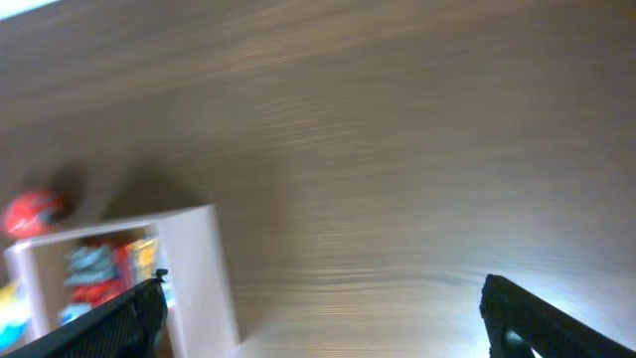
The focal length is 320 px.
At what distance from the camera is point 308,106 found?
14.54 inches

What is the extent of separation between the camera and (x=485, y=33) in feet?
1.06

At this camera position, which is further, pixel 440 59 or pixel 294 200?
pixel 294 200

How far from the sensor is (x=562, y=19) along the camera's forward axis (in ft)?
1.01

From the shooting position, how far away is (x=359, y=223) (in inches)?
14.40

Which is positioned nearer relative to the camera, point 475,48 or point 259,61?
point 475,48

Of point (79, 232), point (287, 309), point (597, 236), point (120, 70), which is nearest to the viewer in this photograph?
point (597, 236)

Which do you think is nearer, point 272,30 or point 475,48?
point 475,48

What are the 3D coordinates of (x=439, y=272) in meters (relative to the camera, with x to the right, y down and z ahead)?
(0.136, 0.103, 0.350)

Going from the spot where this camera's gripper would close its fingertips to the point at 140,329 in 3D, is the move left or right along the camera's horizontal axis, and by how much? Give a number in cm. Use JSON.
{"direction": "left", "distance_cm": 4.5}

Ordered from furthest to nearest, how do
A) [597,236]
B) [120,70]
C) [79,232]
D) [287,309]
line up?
[120,70], [287,309], [79,232], [597,236]

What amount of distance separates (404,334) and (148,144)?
0.39m

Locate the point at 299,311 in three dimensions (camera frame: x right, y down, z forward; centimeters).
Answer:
(-1.9, 16.2, 39.0)

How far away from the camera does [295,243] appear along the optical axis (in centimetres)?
38.5

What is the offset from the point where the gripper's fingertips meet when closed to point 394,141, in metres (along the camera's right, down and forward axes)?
(0.086, -0.074, 0.256)

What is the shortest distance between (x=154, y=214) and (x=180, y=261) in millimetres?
132

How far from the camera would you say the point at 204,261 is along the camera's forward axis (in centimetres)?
37.1

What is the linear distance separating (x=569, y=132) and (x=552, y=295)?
0.542 feet

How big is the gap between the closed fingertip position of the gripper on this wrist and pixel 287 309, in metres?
0.33

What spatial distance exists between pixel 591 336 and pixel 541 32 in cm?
34.6

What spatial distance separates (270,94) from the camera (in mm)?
379

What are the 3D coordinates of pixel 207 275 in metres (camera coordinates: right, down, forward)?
(-0.125, 0.113, 0.372)

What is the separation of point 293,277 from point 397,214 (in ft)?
0.48

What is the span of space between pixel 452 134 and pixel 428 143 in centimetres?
2.5

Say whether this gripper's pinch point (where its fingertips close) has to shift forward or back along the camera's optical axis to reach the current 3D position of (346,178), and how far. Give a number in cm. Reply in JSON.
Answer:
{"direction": "forward", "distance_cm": 27.1}

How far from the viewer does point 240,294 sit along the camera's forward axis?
407mm

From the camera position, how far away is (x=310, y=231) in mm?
380
